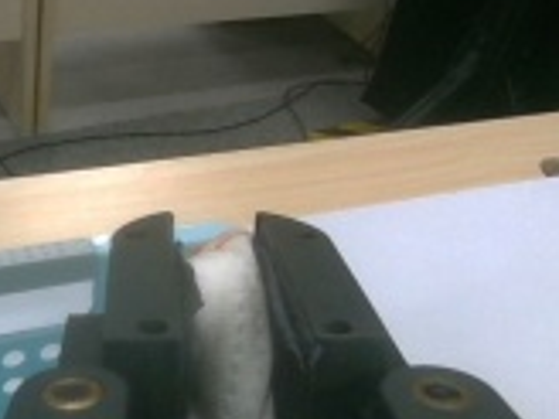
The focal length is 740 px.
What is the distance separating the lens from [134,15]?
5.209ft

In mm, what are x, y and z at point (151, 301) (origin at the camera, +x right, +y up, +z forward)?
(-15, -11, 83)

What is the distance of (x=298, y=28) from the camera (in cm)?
238.8

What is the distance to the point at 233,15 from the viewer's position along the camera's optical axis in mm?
1745

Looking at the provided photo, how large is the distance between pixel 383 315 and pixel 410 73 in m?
1.422

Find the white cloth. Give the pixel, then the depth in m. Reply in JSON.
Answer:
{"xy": [226, 386], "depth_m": 0.088}

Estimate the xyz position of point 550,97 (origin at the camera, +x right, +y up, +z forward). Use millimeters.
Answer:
(530, 224, 1609)

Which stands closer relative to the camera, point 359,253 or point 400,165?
point 359,253

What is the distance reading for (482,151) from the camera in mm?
626

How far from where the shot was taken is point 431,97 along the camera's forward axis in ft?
5.630

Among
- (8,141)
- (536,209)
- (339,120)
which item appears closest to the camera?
(536,209)

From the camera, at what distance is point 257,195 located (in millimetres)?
504

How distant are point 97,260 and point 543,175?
1.454 ft

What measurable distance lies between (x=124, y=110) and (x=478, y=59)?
79.6 centimetres

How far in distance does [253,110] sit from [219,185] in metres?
1.431

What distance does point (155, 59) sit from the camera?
201.7 cm

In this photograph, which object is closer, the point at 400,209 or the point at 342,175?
the point at 400,209

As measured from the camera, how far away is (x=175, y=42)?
6.989 ft
